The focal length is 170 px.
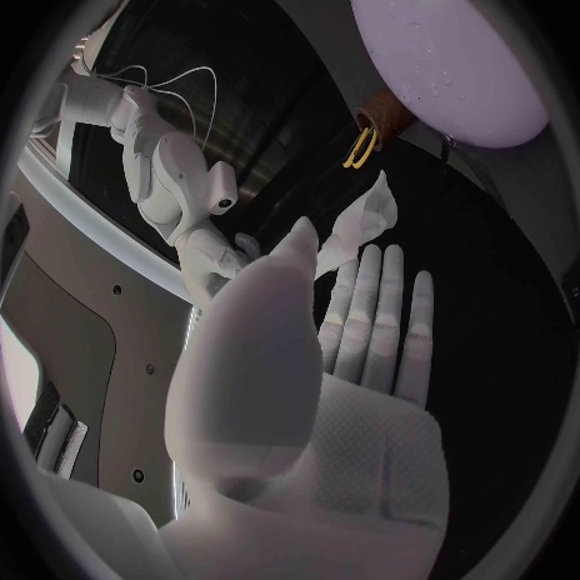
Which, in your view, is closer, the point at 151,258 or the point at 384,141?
the point at 384,141

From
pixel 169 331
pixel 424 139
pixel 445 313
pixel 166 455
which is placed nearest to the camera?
pixel 424 139

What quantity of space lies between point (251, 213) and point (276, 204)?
20.9 cm

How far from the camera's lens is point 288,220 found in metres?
1.070

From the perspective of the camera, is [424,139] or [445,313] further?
[445,313]

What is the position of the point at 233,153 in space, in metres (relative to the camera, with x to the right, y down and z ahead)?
(-0.392, -0.750, 0.980)

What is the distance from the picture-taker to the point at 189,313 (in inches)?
53.73

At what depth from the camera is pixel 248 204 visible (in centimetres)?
124.6

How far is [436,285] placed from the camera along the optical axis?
409 mm

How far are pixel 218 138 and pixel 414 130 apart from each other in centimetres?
111.6

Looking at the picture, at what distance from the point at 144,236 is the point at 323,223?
4.960 ft

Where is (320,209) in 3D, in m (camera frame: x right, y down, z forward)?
(0.170, -0.362, 0.895)

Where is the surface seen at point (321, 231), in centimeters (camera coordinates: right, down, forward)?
(16.3, -24.1, 84.2)

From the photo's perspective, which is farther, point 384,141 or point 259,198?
point 259,198

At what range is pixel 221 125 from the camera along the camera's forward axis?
84.2 centimetres

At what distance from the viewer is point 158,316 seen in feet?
3.673

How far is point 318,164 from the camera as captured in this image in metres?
0.996

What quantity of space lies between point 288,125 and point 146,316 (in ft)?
4.946

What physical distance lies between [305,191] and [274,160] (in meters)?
0.302

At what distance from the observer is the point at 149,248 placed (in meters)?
1.197

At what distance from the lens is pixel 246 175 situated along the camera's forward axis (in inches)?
43.50

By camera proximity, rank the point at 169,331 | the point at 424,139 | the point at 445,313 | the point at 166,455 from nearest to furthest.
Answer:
the point at 424,139 → the point at 445,313 → the point at 166,455 → the point at 169,331

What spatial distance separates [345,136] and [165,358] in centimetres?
180.6
